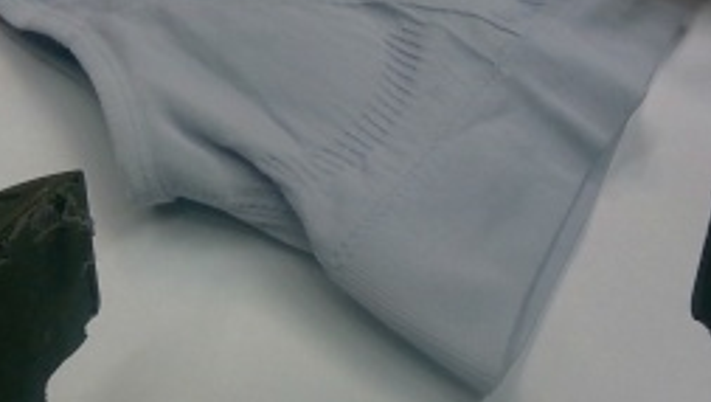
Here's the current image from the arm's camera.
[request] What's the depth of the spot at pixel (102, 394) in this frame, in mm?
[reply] 174
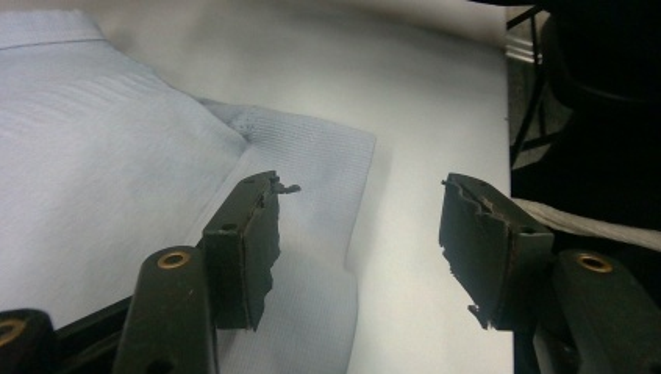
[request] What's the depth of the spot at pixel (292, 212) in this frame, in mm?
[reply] 161
